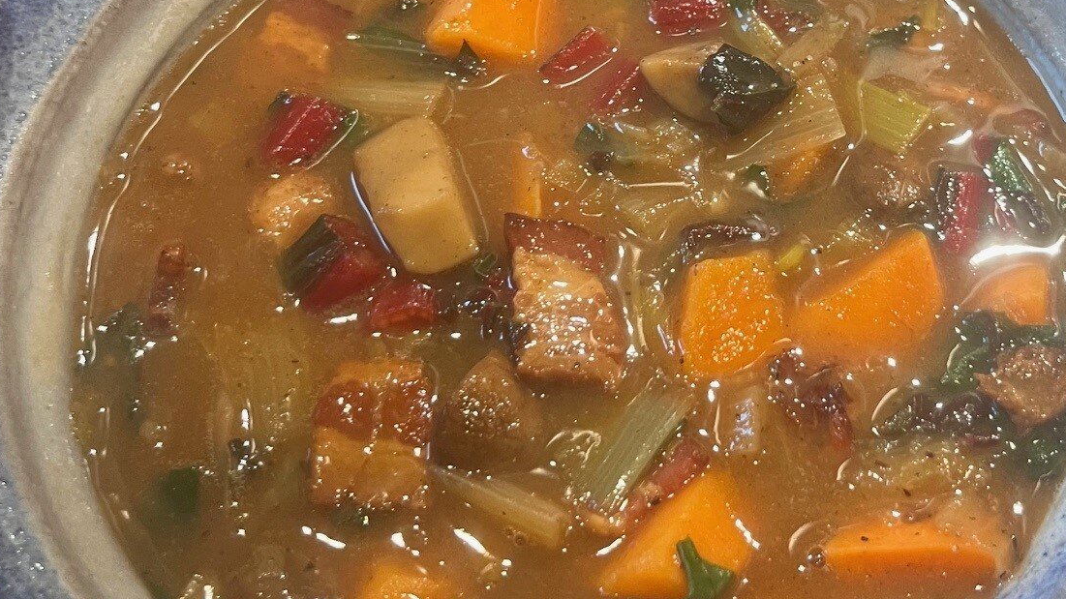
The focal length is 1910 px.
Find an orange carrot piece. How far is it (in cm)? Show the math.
Pixel: (908, 553)
Edges: (823, 543), (998, 562)
Apparent size = sqrt((998 - 823)^2 + (562 - 543)^2) = 176 px
Actual size ≈ 2.7 cm
Depth = focal length * actual size / apparent size = 1910 * 2.7 / 176 = 29.3 cm
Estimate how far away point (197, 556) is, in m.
0.294
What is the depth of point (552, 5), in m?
0.353
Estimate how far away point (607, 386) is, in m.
0.312
